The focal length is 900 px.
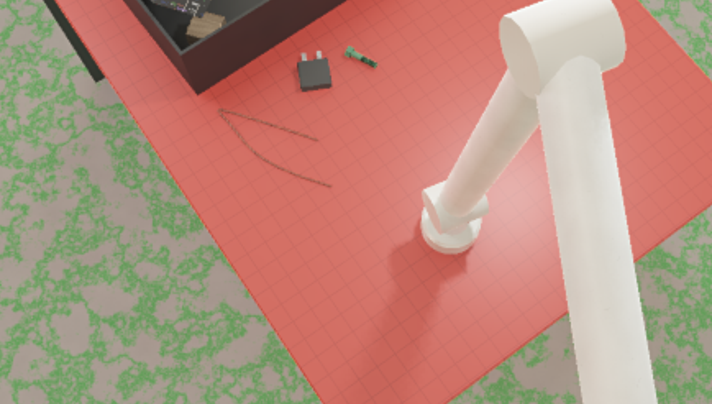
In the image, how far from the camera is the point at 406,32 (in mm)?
1347

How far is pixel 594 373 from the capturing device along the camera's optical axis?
1.842 feet

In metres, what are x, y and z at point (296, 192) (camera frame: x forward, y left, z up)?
(1.265, 0.082, 0.013)

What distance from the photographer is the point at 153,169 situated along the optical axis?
225.7 cm

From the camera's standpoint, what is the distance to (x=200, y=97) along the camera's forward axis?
1.319 meters

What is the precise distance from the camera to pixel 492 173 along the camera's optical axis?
0.897 m

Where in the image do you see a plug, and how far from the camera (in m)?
[314,73], 1.309 m

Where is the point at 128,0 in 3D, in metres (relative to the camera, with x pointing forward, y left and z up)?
(1.316, 0.323, 0.288)

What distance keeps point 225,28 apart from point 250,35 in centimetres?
5.9

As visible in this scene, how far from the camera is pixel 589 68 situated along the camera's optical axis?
59.1 centimetres

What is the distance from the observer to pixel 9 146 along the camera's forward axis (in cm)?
228.8

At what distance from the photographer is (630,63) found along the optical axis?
51.99 inches
